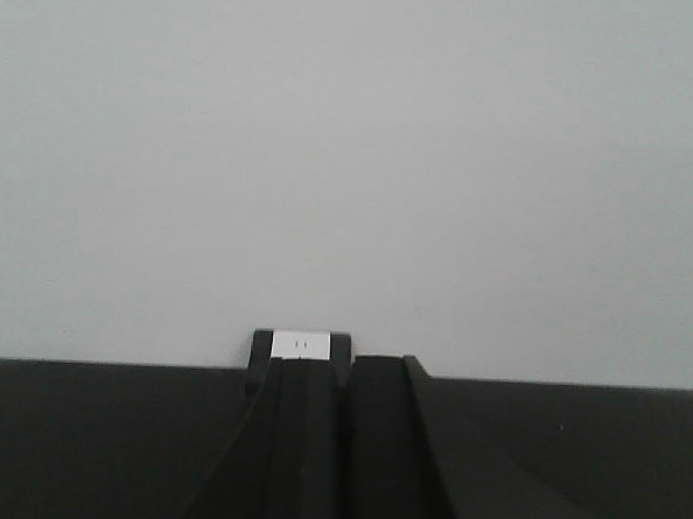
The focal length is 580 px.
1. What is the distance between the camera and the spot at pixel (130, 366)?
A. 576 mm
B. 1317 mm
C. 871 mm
C. 871 mm
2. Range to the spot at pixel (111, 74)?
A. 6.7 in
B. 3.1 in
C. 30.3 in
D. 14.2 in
C. 30.3 in
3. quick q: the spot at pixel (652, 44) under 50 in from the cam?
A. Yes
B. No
A. Yes
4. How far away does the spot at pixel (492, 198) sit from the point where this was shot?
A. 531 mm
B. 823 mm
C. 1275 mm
B. 823 mm
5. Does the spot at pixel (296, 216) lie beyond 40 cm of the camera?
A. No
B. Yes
B. Yes
